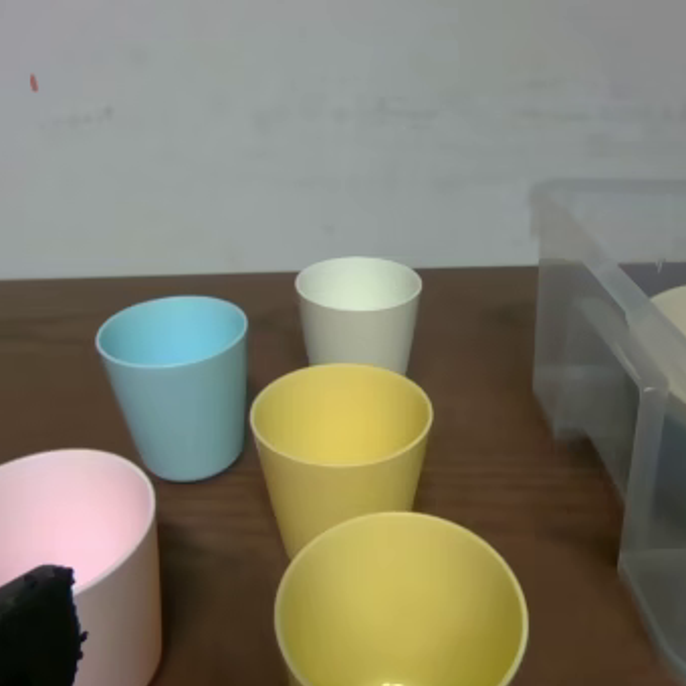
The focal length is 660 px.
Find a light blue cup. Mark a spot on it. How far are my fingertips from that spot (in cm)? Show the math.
Where the fingertips would meet: at (370, 596), depth ≈ 9.5 cm
Light blue cup: at (174, 341), depth ≈ 36.5 cm
Ahead = object depth − fingertip depth = 36.5 − 9.5 = 27.0 cm
Right of the fingertips ≈ -11.2 cm
Down from the fingertips ≈ -4.6 cm
Distance = √(ahead² + right² + down²) = √(27.0² + (-11.2)² + (-4.6)²) = 29.6 cm
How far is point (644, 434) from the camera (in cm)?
25.9
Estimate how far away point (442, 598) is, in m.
0.231
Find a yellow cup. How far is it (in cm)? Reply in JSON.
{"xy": [339, 416], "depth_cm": 31.8}
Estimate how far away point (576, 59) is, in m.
0.525
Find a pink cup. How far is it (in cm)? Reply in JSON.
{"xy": [61, 507], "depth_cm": 25.9}
